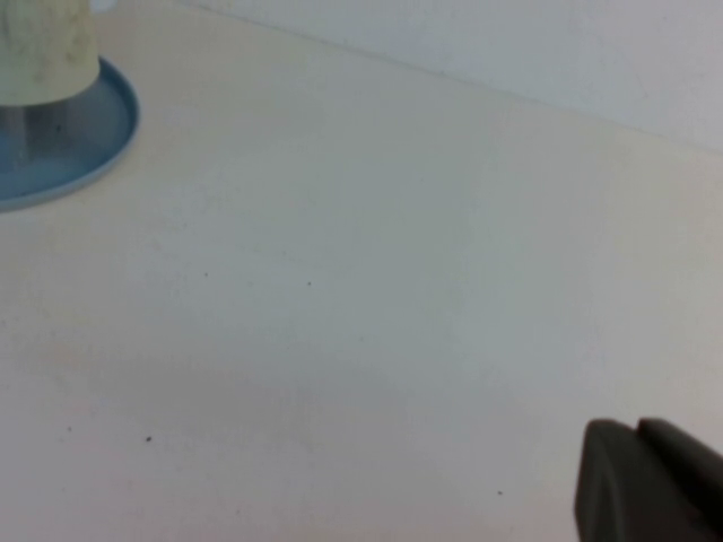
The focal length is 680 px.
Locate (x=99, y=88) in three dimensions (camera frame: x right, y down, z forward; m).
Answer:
(-0.154, -0.117, 0.411)

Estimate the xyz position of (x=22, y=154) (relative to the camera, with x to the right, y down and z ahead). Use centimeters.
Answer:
(-16.9, -6.6, 34.7)

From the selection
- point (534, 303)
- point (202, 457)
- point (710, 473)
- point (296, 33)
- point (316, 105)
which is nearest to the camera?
point (710, 473)

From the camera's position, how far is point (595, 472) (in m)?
0.109

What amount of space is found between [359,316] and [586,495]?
0.710 ft

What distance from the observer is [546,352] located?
1.114ft

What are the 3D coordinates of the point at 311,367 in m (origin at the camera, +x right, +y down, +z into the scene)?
(-0.021, 0.036, 0.298)

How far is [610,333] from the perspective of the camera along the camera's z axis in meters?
0.361

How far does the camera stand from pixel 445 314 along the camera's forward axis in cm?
34.3

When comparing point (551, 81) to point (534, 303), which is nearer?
point (534, 303)

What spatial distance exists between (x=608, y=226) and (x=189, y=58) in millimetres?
300

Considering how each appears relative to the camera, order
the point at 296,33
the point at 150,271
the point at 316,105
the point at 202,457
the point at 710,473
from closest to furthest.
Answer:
the point at 710,473 → the point at 202,457 → the point at 150,271 → the point at 316,105 → the point at 296,33

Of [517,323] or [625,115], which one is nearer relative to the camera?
[517,323]

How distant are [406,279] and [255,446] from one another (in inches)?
5.10

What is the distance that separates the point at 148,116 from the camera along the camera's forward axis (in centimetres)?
40.7

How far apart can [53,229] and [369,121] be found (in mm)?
225

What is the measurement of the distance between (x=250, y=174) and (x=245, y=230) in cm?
5.1

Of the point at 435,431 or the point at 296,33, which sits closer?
the point at 435,431

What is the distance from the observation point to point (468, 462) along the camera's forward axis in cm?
28.1

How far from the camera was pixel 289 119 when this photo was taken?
444 millimetres

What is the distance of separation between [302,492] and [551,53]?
414 millimetres

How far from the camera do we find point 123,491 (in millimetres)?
239

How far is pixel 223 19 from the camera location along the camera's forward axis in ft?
1.721
